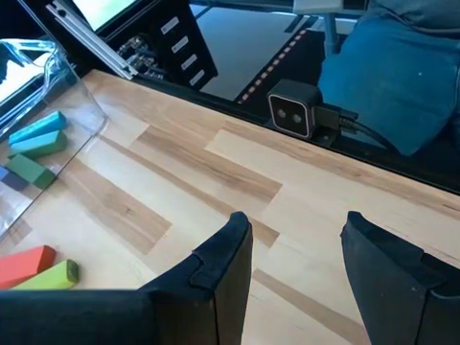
Q: lateral offset of the green block seen at (22, 166) from the end effector's fingertips.
(a) 312 mm to the right
(b) 312 mm to the left
b
The green block seen at (22, 166): still ahead of the fingertips after they advance 100 mm in the direction they face?
(a) No
(b) Yes
b
